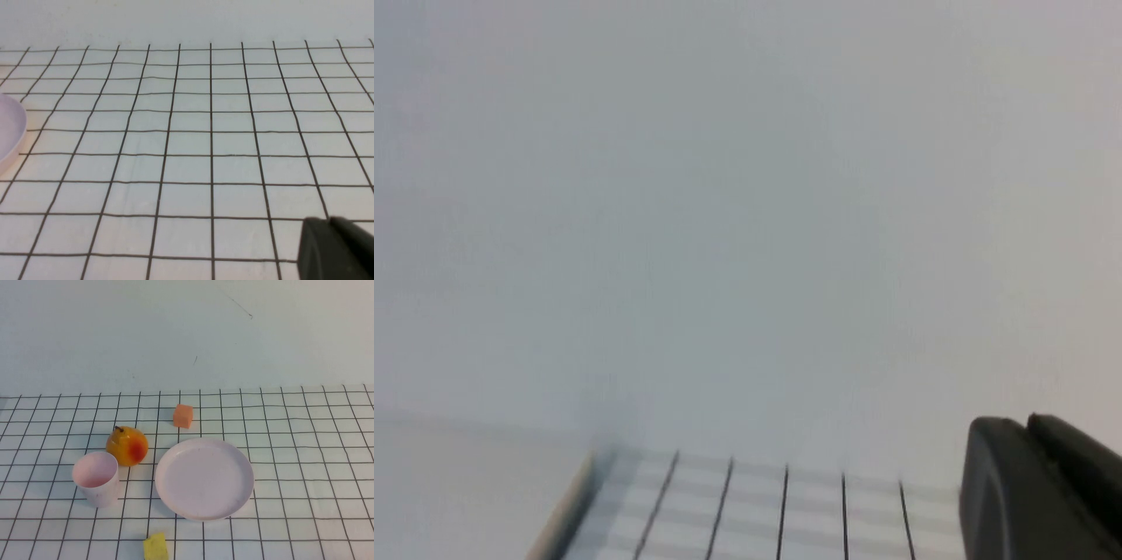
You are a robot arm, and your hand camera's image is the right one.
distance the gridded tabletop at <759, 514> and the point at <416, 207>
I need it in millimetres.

The distance is about 357 millimetres.

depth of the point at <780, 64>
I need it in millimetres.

Depth: 493 millimetres.

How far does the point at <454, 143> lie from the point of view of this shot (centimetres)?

About 53.7 centimetres from the camera.

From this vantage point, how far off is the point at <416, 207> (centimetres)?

The camera is 55.7 centimetres from the point at <416, 207>.

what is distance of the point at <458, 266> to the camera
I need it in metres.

0.571 metres from the camera.

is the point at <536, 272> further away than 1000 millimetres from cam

no

